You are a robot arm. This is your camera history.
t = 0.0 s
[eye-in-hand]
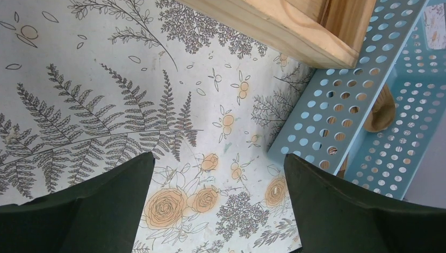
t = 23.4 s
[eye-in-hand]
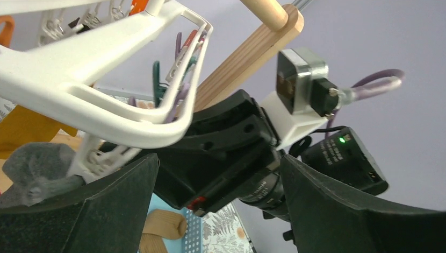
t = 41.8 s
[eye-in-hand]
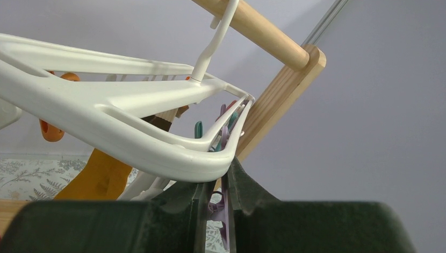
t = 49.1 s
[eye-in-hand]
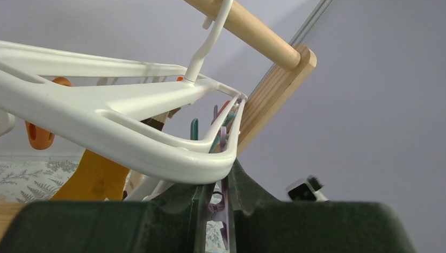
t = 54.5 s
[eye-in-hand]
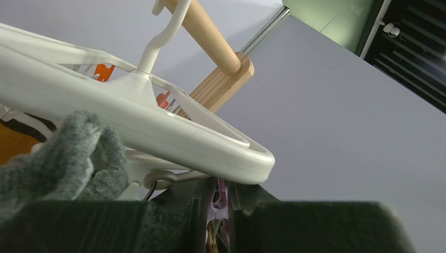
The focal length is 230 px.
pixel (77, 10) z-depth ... 20 inches
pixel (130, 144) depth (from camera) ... 3 inches
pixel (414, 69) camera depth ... 72 inches
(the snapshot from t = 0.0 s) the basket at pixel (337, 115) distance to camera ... 9 inches
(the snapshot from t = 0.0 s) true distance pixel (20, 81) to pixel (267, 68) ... 8 inches
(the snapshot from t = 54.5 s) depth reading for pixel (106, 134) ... 3 inches
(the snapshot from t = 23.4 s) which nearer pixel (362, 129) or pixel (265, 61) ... Pixel (265, 61)
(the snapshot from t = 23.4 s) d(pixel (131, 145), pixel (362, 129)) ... 30 inches
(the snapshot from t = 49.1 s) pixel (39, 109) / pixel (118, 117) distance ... 1 inch
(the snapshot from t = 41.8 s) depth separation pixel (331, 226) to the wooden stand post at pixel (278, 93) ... 12 inches
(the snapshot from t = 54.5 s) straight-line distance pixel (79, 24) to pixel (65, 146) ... 23 inches
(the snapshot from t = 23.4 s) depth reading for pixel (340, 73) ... 30 inches
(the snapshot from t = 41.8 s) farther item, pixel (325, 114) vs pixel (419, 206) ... Pixel (325, 114)
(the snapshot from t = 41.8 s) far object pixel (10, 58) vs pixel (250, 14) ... Pixel (250, 14)
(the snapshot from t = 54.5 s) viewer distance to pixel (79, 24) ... 20 inches
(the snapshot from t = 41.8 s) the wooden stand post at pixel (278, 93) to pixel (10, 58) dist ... 11 inches
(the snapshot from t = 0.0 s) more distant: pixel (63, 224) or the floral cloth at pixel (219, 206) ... The floral cloth at pixel (219, 206)
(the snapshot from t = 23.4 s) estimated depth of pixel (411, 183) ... 25 inches
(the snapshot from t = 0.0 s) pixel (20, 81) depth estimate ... 5 inches
